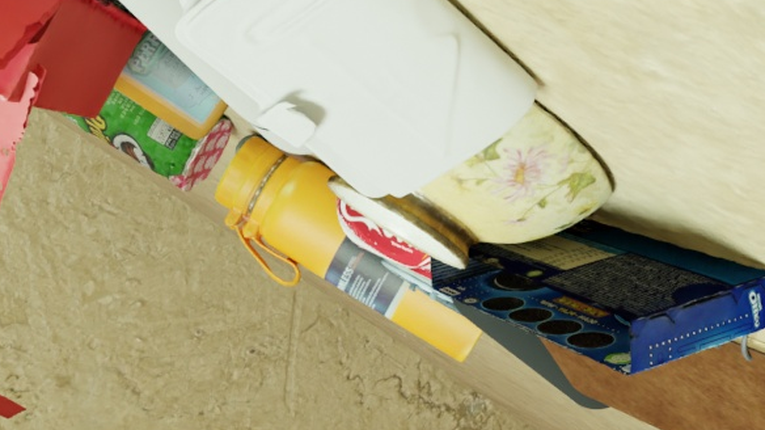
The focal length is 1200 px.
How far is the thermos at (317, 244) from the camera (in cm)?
93.2
